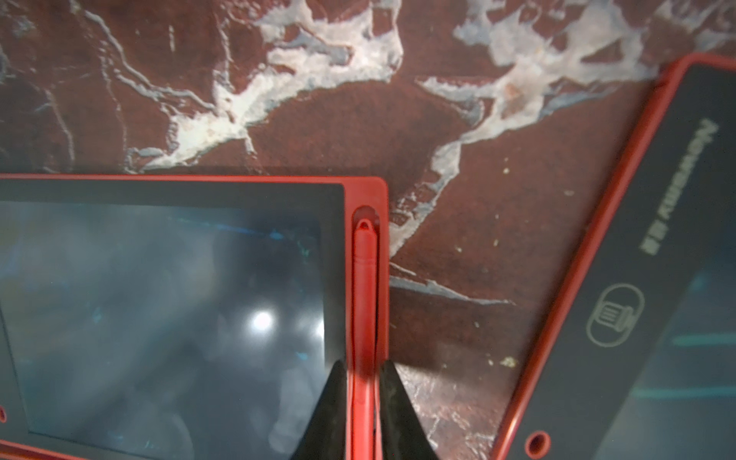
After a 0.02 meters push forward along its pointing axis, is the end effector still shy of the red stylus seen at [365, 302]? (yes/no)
No.
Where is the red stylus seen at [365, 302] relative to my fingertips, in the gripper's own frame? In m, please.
Right by 0.001 meters; up by 0.023 meters; forward by 0.010 meters.
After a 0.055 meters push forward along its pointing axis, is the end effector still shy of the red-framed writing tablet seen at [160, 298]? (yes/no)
No.
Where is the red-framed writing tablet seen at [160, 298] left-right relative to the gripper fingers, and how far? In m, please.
Left by 0.090 meters.
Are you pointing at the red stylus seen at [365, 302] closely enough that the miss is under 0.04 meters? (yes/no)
Yes.
